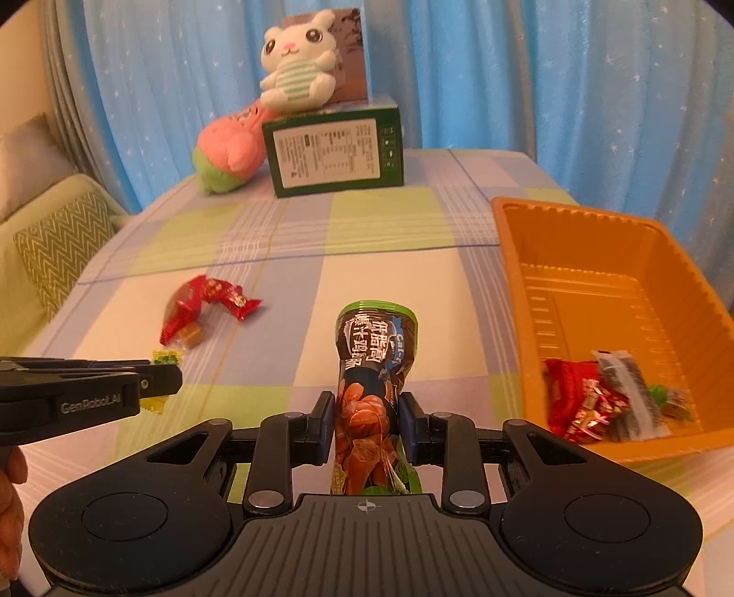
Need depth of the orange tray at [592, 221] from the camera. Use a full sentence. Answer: Relative to the camera, the orange tray at [592, 221] sits at a depth of 29.0 cm.
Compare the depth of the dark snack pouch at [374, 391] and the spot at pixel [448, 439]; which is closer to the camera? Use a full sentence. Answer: Checking the dark snack pouch at [374, 391] against the spot at pixel [448, 439], the one with less depth is the spot at pixel [448, 439].
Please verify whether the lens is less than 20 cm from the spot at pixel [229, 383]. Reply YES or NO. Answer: NO.
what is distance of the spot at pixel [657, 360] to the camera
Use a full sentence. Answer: The camera depth at the spot at pixel [657, 360] is 22.4 cm.
